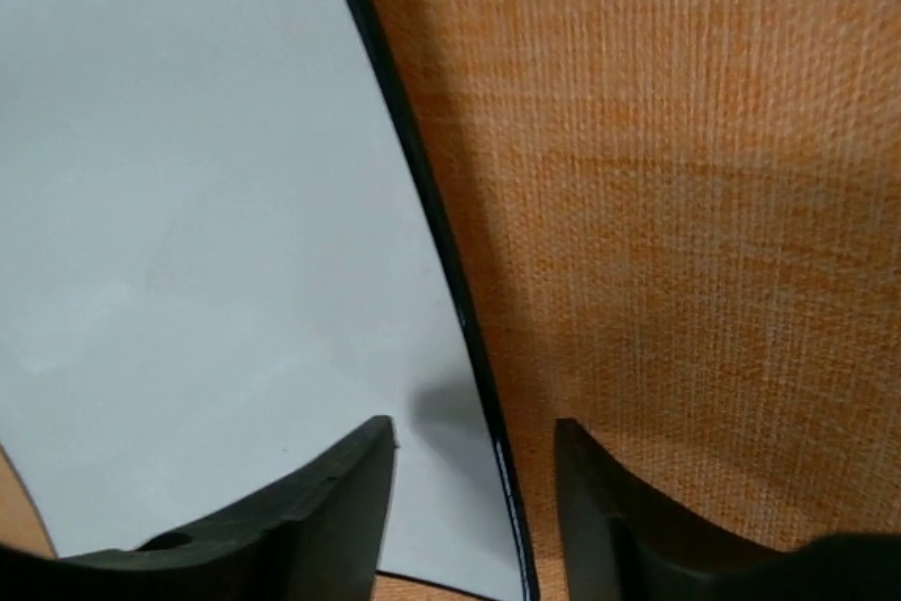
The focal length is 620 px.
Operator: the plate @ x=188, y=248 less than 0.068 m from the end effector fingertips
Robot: no
